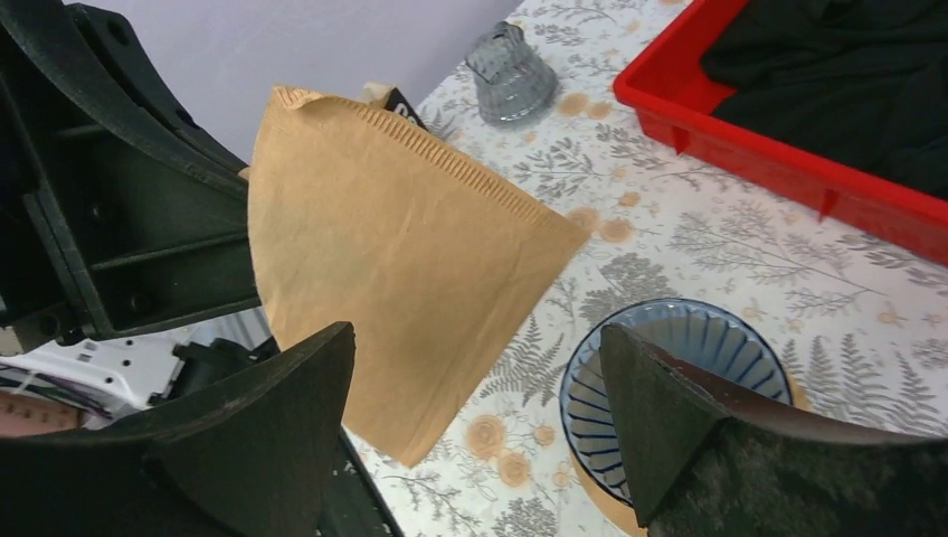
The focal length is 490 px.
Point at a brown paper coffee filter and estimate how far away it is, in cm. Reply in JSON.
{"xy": [406, 246], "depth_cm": 15.9}
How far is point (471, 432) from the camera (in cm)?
45.4
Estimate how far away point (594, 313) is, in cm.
45.7
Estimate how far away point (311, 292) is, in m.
0.158
